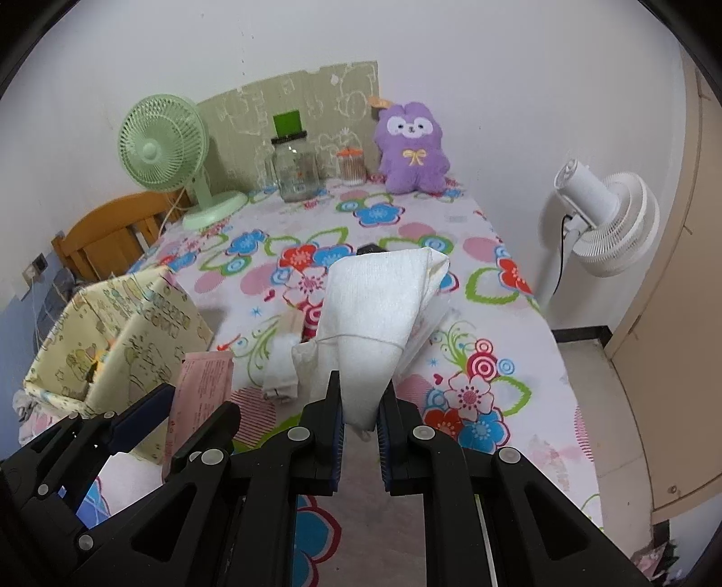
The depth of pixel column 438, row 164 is 46.2 centimeters.
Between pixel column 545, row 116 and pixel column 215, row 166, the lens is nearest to pixel column 545, row 116.
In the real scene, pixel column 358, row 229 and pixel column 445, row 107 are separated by 39.3 centimeters, point to point.
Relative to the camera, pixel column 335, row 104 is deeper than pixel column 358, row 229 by 9.2 centimeters.
